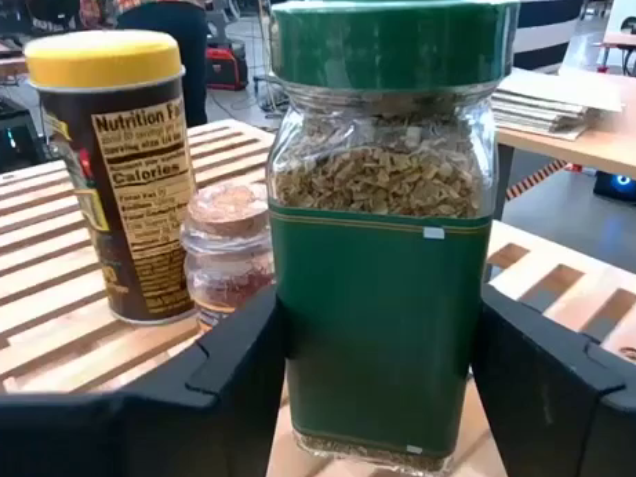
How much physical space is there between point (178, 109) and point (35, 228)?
167mm

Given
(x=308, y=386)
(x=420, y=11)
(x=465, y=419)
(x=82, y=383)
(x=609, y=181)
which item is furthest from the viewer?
(x=609, y=181)

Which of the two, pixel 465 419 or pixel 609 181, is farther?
pixel 609 181

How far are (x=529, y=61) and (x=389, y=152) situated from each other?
1.509 meters

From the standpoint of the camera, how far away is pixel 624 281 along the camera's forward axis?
0.200 meters

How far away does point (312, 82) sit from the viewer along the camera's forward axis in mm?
70

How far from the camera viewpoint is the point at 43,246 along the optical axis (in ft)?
0.831

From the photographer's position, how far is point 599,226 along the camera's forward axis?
2035 mm

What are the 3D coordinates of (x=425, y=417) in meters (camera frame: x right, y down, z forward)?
(0.023, 0.038, 0.095)

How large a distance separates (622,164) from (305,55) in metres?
0.913

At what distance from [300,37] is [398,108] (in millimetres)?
19

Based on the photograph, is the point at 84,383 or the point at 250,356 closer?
the point at 250,356

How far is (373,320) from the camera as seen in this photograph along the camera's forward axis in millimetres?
87

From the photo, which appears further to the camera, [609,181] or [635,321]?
[609,181]

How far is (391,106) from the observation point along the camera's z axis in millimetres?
71

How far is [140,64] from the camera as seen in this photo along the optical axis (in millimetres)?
146

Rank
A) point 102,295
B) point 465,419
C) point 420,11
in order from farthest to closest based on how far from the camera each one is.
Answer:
point 102,295
point 465,419
point 420,11

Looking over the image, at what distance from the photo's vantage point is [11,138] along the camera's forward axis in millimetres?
2333

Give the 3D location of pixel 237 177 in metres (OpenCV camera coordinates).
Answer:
(-0.058, -0.045, 0.330)

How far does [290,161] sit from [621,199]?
2.695 m

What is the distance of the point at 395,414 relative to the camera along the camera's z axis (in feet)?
0.317

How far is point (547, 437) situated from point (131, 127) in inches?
5.75

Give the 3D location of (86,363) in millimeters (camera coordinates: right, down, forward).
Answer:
(-88, 48, 173)
